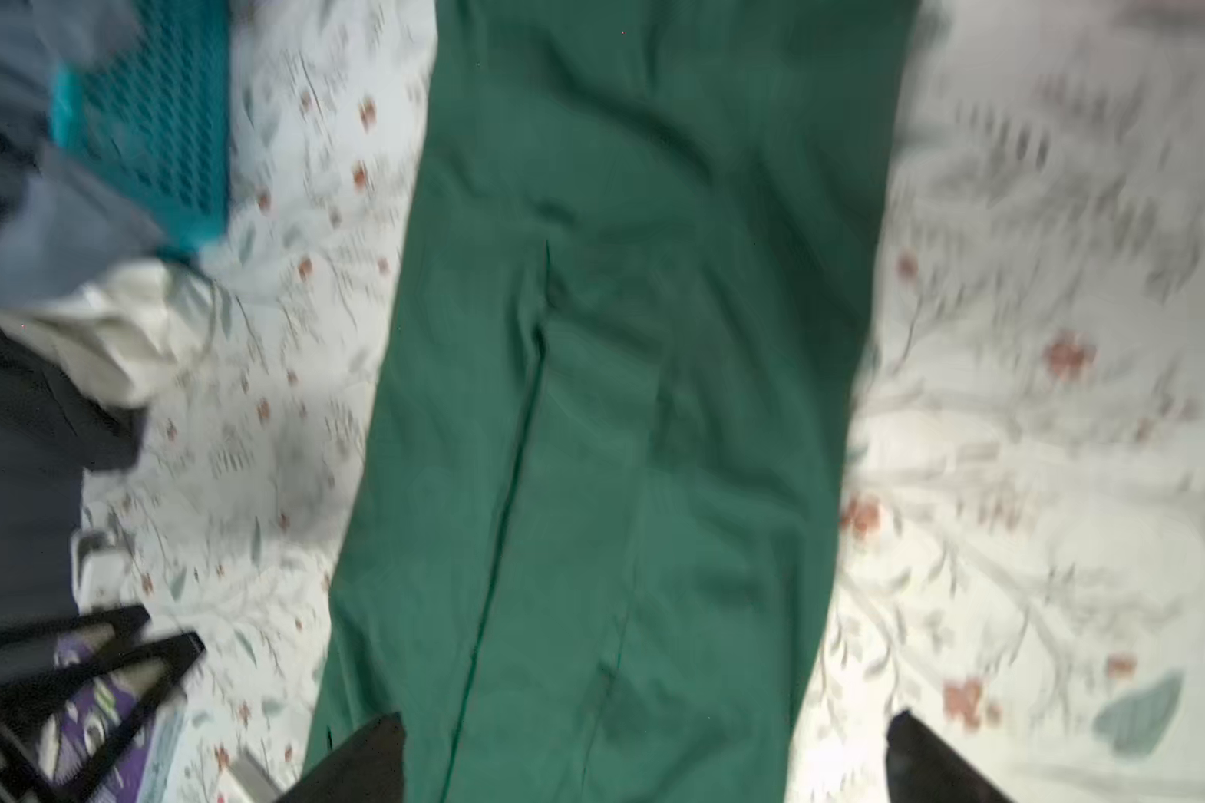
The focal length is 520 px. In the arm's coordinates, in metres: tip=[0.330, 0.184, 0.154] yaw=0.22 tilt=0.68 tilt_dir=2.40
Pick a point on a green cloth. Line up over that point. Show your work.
Green cloth: at (582, 596)
Spot straight below the gripper: (777, 598)
Error right in the picture ~ -0.100 m
Error up in the picture ~ -0.007 m
Picture right, in the arm's axes = (cos(yaw), sin(yaw)) = (cos(0.22), sin(0.22)) = (0.976, 0.218)
Picture up, in the arm's axes = (-sin(yaw), cos(yaw)) = (-0.218, 0.976)
Move = error right * picture right + error up * picture up = -0.100 * (0.976, 0.218) + (-0.007) * (-0.218, 0.976) = (-0.096, -0.029) m
New position = tip + move = (0.330, 0.184) + (-0.096, -0.029) = (0.234, 0.155) m
Distance to move = sqrt((-0.096)**2 + (-0.029)**2) = 0.100 m
Lined up before the move (within 0.02 m)? 0.100 >= 0.02, so no
